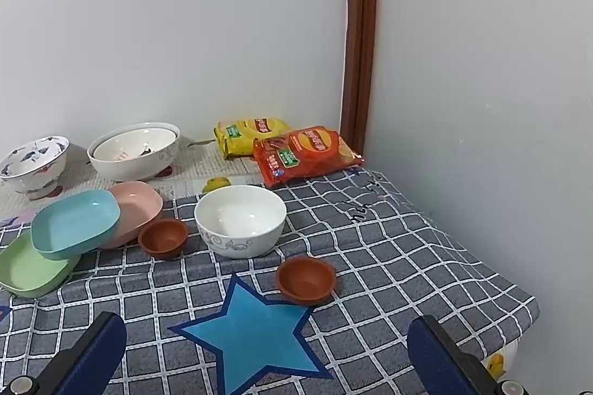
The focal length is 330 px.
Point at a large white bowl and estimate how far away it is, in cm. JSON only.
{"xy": [145, 159], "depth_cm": 56.2}
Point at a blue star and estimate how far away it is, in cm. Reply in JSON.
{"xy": [255, 337], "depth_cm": 34.7}
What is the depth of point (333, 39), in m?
0.726
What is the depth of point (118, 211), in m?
0.435
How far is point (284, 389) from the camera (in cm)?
29.7
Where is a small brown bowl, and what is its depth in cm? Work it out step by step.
Location: (306, 281)
Opposite edges: (276, 272), (333, 288)
Size in pixels = sqrt((333 - 276)^2 + (288 - 272)^2) = 59 px
Physical size ≈ 7.1 cm
Depth = focal length * physical size / size in pixels = 330 * 7.1 / 59 = 39.7 cm
